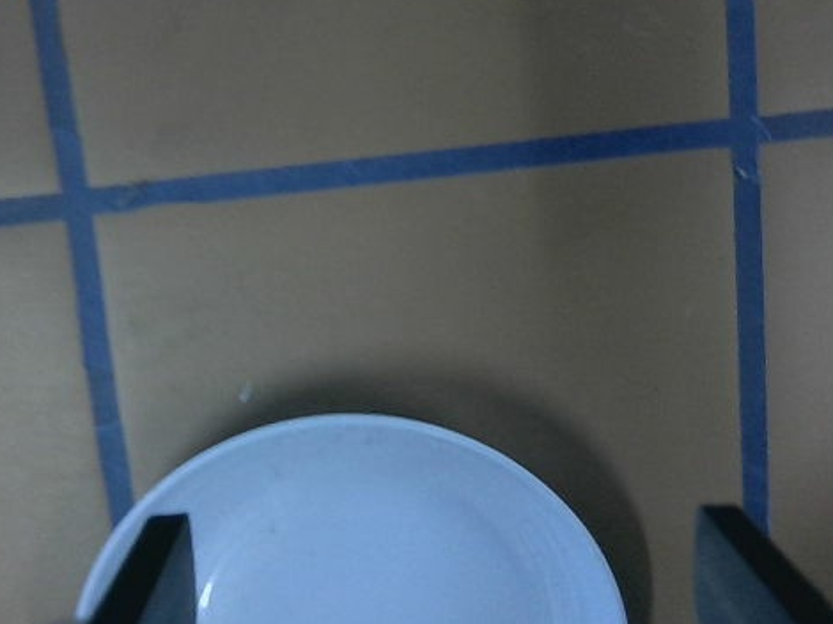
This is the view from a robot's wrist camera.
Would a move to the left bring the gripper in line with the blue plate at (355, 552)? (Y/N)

Y

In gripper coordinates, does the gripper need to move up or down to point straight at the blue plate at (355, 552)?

Down

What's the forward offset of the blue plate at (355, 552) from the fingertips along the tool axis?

Roughly 14.2 cm

